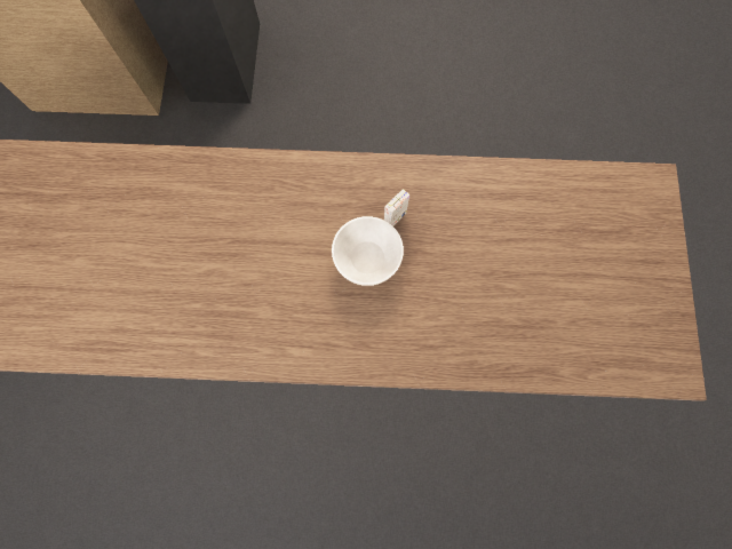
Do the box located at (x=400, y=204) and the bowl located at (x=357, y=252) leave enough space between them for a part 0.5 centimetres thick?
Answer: Yep
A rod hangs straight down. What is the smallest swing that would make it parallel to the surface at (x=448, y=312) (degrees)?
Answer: 90 deg
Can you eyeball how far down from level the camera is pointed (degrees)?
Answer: 74 deg
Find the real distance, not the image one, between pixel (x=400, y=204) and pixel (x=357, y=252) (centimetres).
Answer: 15.4 centimetres
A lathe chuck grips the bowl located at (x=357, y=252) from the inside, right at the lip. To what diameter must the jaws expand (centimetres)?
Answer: 14.6 centimetres
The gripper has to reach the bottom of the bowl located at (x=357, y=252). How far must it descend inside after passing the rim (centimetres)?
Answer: 5.5 centimetres
